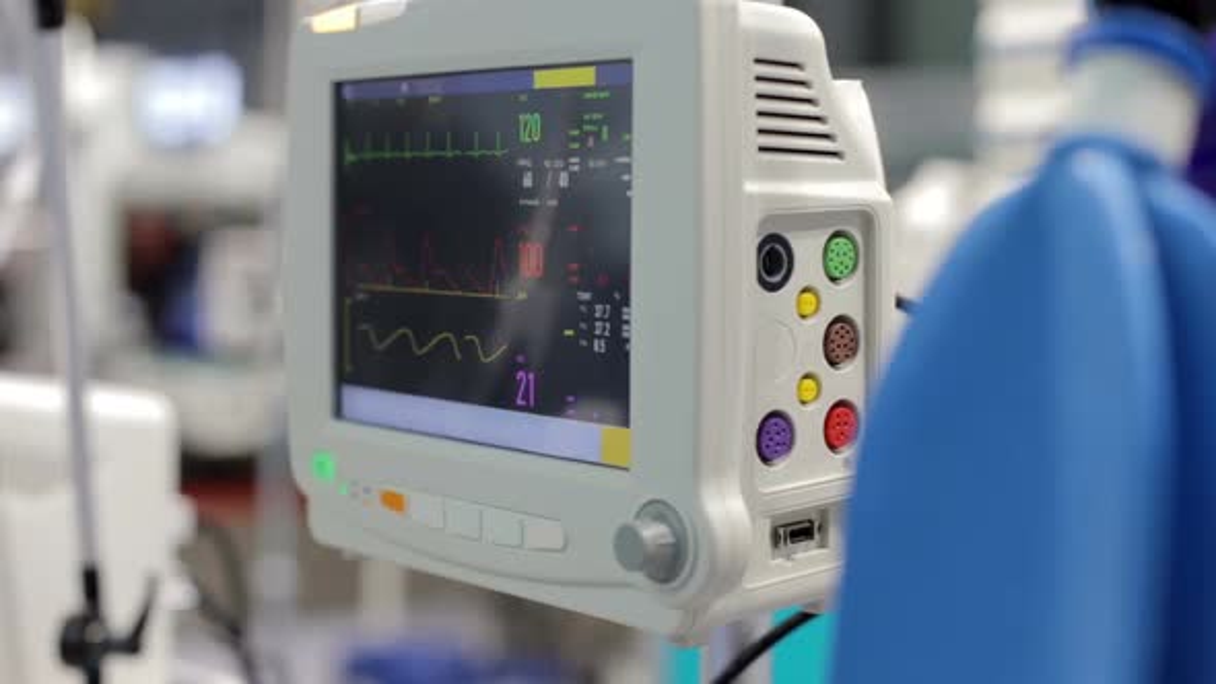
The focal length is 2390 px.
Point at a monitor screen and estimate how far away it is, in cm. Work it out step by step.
Location: (487, 256)
Edge pixels: (475, 75), (499, 446)
Size in the image = sqrt((499 - 475)^2 + (446 - 75)^2) = 372 px
Actual size: about 12.9 cm
Distance from the camera = focal length * actual size / size in the image = 2390 * 12.9 / 372 = 82.9 cm
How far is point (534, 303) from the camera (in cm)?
81.4
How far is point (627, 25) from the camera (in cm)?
76.6
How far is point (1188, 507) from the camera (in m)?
0.580
